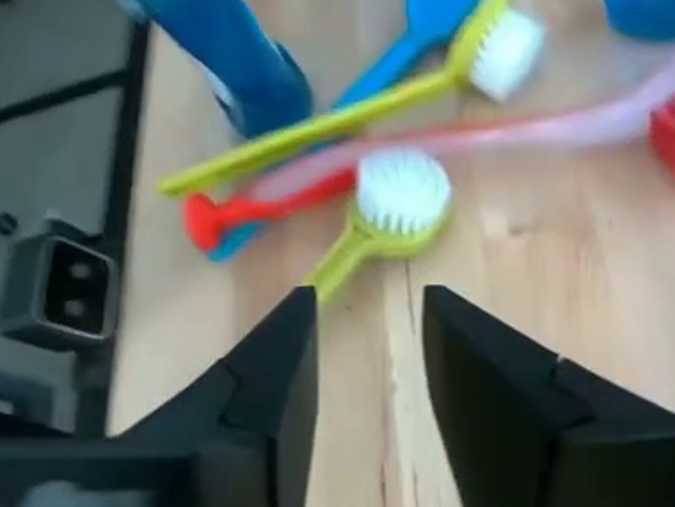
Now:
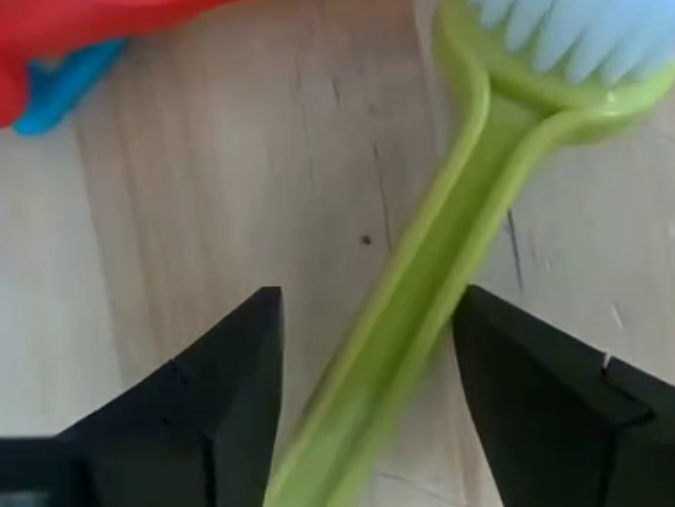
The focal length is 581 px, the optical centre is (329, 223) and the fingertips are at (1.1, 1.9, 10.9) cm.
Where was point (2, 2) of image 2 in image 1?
[216, 207]
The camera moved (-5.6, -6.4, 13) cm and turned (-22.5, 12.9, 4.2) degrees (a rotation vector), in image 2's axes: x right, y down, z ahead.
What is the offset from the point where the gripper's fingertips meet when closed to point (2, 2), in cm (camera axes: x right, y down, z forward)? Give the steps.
Same point in image 1: (216, 207)
Lens distortion: small, but the point shifts too little to triangulate reliably
Depth: about 10.0 cm
Right of the camera = (x - centre x) * depth / focal length = (2 - 329) * 10.0 / 581 = -5.6 cm
Down from the camera = (y - centre y) * depth / focal length = (2 - 223) * 10.0 / 581 = -3.8 cm
Offset = (right, down, depth) - fingertips = (-5.6, -3.8, 10.0) - (1.1, 1.9, 10.9) = (-6.7, -5.7, -0.9) cm
Is that point where the fingertips would close? no
